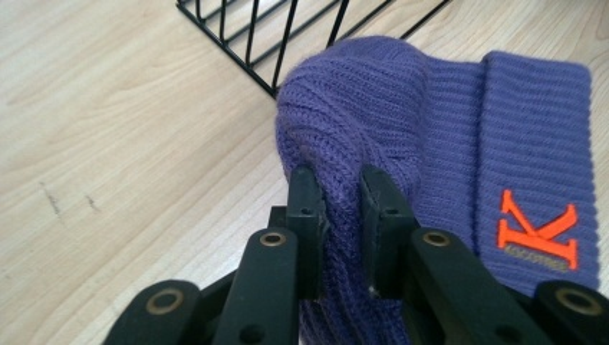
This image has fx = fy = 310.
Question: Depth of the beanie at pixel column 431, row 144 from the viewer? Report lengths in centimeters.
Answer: 19.4

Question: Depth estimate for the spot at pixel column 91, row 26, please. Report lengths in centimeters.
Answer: 26.2

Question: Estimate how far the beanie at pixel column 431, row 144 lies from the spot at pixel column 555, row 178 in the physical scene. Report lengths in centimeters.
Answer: 7.4

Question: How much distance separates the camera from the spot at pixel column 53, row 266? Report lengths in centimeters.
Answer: 19.6

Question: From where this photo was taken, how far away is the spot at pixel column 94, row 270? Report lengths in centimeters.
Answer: 19.4

